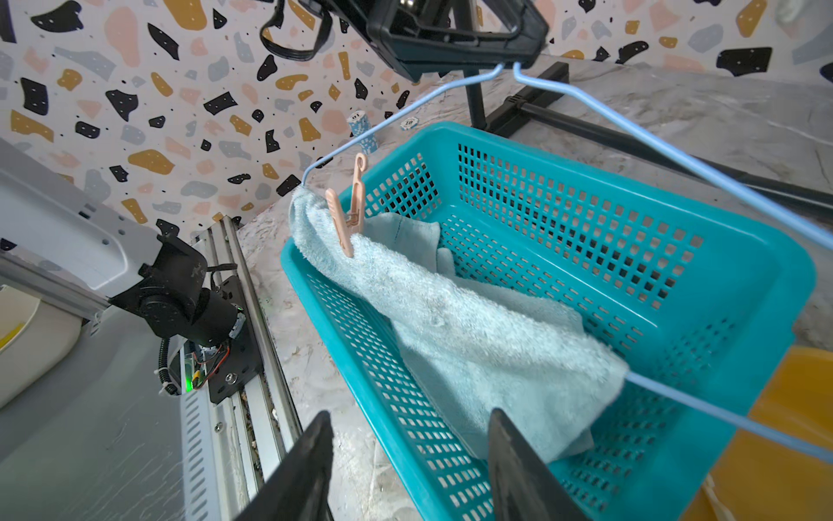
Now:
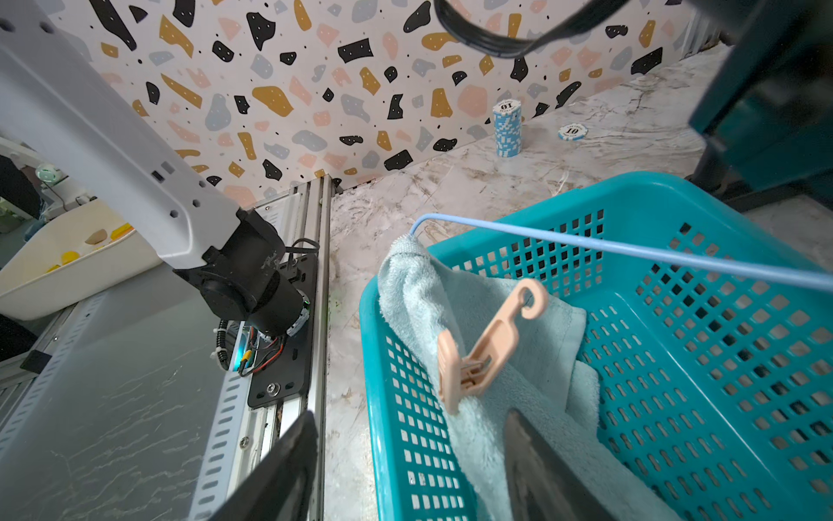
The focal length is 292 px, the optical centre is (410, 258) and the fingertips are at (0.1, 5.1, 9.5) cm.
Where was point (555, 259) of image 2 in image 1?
[406, 194]
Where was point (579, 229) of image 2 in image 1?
[411, 170]
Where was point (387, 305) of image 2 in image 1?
[300, 237]
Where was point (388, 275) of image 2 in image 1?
[295, 213]
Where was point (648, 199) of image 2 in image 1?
[440, 138]
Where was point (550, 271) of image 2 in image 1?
[406, 203]
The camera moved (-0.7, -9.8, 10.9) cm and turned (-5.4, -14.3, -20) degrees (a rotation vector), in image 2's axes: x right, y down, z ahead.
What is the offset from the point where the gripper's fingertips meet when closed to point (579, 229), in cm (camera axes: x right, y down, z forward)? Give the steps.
Same point in image 1: (411, 170)
Lens distortion: small, but non-square pixels can throw off triangulation
Depth by eye: about 24.9 cm
Right of the camera: about 14.4 cm
Down from the camera: about -2.3 cm
Offset = (right, down, depth) - fingertips = (14.4, -2.3, 24.9) - (0.1, 5.1, 9.5) = (14.3, -7.4, 15.4) cm
If I closed now, would that point be between the fingertips? no
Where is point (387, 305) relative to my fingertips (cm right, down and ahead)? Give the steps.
Same point in image 1: (300, 237)
Lens distortion: small
With the camera's turn undone = (300, 237) rotated by (5.4, 14.3, 20) degrees = (393, 189)
Parallax in y = 189 - 305 = -116 px
Pixels from centre = 189 - 258 = -69 px
Depth = (focal length * move down - pixels from centre * move ahead) / parallax = (292 * (-9.8) - (-69) * 10.9) / (-116) = (-2861.6 - (-752.1)) / (-116) = -2109.5 / (-116) = 18.2 cm
Right of the camera: about -1.5 cm
Down from the camera: about 2.7 cm
Offset = (right, down, depth) - fingertips = (-1.5, 2.7, 18.2) - (0.1, 5.1, 9.5) = (-1.6, -2.4, 8.7) cm
If I closed now, would that point be between the fingertips? no
